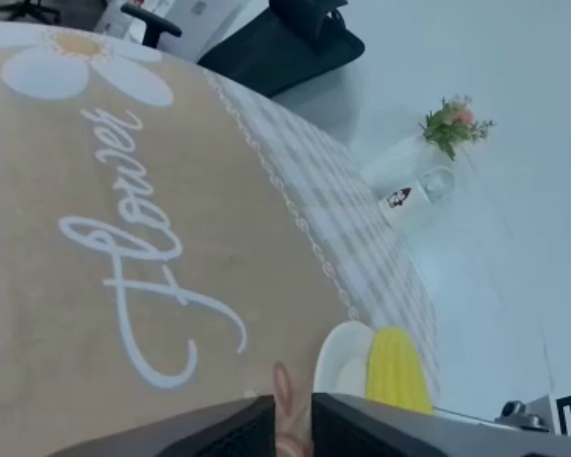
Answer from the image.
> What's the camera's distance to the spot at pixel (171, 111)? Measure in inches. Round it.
About 7 in from the camera.
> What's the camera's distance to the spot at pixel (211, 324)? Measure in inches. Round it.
About 4 in from the camera.
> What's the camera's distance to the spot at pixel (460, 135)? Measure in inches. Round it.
About 21 in from the camera.
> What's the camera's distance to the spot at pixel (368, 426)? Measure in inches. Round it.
About 2 in from the camera.
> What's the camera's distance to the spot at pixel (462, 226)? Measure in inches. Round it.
About 26 in from the camera.
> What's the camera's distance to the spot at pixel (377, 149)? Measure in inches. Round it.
About 31 in from the camera.
